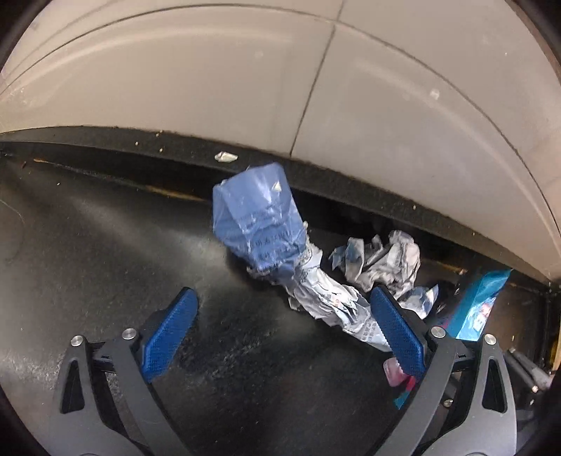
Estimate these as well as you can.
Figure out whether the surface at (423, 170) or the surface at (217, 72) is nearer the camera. the surface at (217, 72)
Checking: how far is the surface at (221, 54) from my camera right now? 8.9 cm
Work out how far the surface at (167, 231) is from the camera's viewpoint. 13.6 cm
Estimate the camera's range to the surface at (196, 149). 12.5 cm
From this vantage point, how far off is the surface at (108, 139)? 11.2 cm
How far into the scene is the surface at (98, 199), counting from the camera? 13.1 cm
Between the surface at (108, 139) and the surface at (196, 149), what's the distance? 7.8 cm
